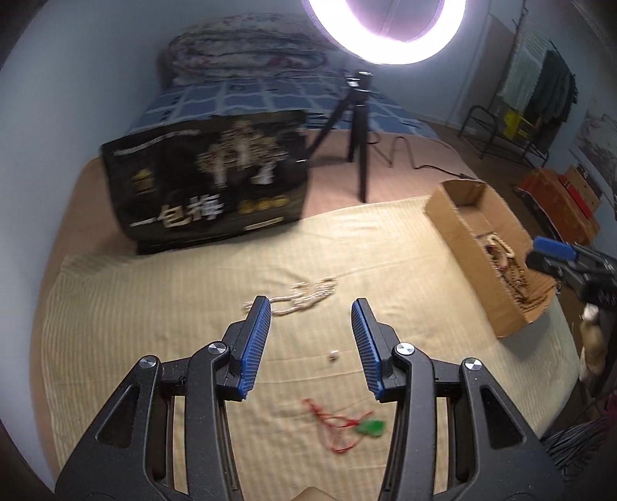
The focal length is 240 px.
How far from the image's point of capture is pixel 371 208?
1.170ft

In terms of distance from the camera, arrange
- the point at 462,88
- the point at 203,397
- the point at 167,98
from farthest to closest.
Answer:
1. the point at 462,88
2. the point at 167,98
3. the point at 203,397

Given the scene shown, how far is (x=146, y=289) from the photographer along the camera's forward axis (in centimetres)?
22.6

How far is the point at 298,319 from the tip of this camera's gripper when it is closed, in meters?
0.119

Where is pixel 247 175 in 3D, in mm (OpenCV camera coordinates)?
(-68, -75, 250)

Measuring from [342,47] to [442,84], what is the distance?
196.2cm

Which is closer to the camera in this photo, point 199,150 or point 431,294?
point 199,150

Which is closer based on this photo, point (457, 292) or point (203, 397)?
point (203, 397)

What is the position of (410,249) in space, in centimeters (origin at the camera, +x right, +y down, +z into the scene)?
(14.4, 0.9, 31.8)

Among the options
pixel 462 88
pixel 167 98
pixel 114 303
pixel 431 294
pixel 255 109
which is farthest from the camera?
pixel 462 88

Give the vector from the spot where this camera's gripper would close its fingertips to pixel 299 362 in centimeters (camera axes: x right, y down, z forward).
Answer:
(-1.0, 8.2, 8.1)

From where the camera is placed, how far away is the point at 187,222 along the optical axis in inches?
9.78

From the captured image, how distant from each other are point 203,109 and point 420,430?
0.775 meters

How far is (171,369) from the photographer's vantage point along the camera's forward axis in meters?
0.063

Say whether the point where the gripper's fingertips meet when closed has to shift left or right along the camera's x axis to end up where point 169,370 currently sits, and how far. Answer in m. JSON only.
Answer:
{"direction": "left", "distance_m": 0.048}

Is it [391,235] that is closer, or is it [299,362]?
[299,362]

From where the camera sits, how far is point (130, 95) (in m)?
0.477

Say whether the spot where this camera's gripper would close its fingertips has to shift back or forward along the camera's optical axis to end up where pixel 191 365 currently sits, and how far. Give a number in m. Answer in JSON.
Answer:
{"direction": "back", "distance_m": 0.067}

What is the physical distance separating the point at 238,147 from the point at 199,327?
0.627 feet

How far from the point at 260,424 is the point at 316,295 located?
15.2cm

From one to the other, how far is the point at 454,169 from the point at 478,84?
192.0 cm

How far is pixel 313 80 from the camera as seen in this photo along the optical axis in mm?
872

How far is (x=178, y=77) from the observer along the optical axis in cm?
70.6

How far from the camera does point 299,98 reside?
692 mm

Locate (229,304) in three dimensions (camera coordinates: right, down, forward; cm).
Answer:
(-8.6, 6.6, 23.9)

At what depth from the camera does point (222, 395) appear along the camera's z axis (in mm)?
61

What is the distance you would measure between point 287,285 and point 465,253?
25.4 cm
